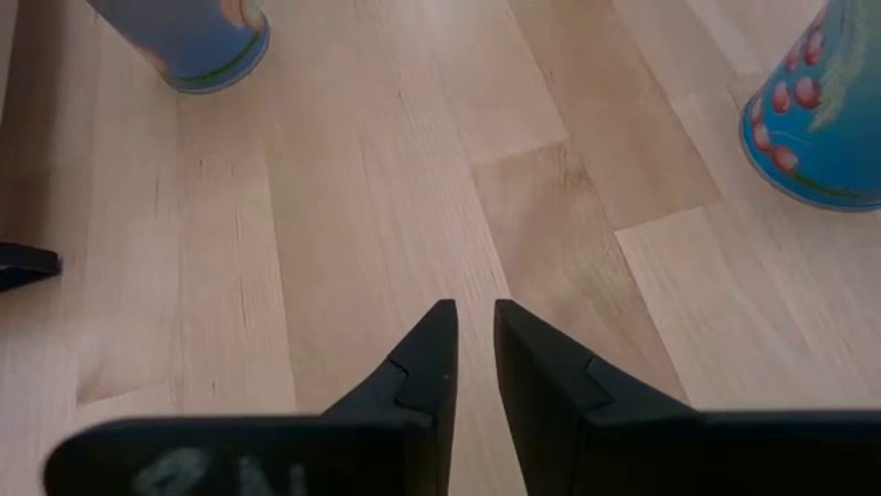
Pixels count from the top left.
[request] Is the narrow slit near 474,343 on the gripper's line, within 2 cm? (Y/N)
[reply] N
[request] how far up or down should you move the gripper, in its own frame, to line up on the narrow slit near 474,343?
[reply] 4.0 cm down
